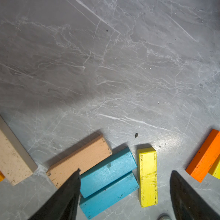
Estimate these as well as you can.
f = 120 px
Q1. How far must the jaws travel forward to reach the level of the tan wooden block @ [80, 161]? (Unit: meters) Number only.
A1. 0.061

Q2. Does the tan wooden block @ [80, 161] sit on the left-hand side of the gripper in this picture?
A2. Yes

